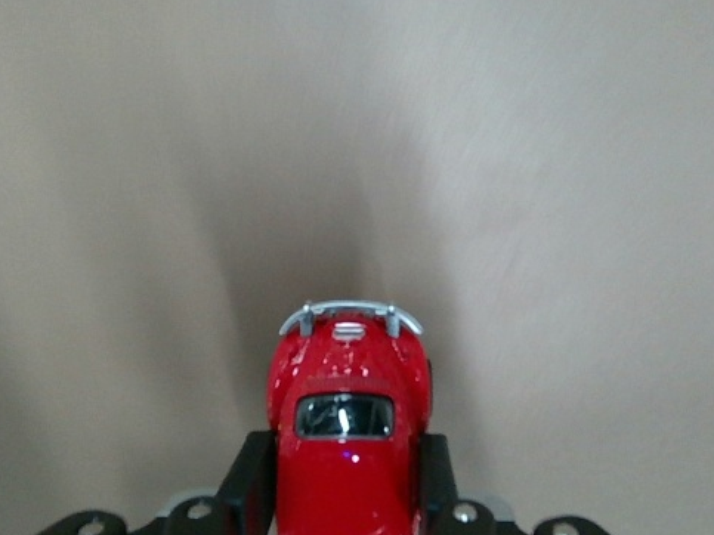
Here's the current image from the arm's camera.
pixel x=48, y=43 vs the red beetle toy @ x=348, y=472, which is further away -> pixel x=48, y=43
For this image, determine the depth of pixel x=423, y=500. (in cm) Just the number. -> 13
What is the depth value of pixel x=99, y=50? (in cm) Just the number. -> 20
